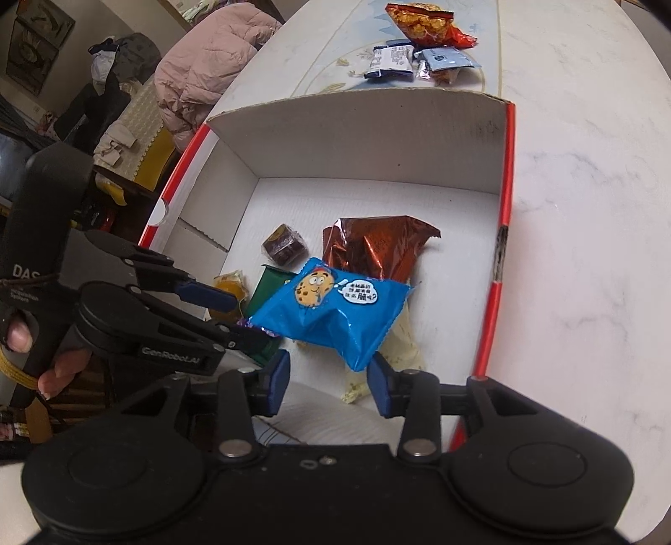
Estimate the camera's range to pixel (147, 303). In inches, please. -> About 6.3 inches from the camera.
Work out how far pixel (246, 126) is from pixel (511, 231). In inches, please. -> Roughly 10.2 inches.
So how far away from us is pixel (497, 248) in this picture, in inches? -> It's roughly 5.3 inches from the lens.
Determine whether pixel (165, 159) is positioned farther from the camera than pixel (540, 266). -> yes
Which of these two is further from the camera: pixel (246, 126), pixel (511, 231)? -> Pixel (246, 126) is deeper.
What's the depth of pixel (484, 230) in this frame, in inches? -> Close to 9.2 inches.
